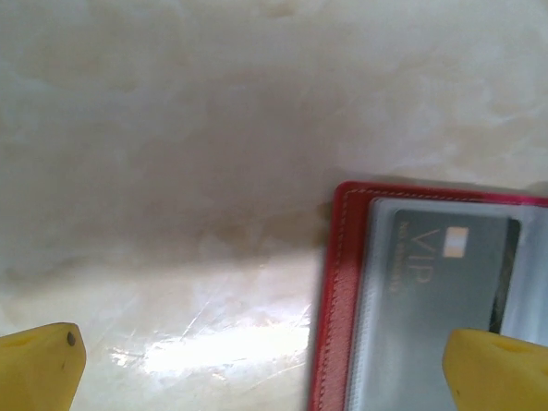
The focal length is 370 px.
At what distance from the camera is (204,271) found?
0.417ft

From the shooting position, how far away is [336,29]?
12.4 cm

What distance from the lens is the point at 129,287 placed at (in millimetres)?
123

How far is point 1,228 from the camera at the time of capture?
113 mm

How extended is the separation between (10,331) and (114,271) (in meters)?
0.040

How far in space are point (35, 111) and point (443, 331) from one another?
0.159 m

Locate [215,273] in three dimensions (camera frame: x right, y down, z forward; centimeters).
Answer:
(-2.1, 2.4, 12.8)

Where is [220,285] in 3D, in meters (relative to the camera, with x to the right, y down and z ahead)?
(-0.019, 0.029, 0.129)

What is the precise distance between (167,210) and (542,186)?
0.480 ft

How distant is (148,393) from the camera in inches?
5.10

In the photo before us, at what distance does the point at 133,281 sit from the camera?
0.123 metres

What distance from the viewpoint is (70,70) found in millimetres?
110

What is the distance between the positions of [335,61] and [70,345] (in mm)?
117

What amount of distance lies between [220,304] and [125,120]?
71mm

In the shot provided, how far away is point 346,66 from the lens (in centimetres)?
12.6

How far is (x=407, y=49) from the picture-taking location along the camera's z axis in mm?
130

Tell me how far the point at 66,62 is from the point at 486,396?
0.470 feet

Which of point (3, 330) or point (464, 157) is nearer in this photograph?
point (3, 330)

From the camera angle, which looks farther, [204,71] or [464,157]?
[464,157]

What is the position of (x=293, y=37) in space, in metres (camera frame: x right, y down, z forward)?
(0.006, -0.056, 0.122)
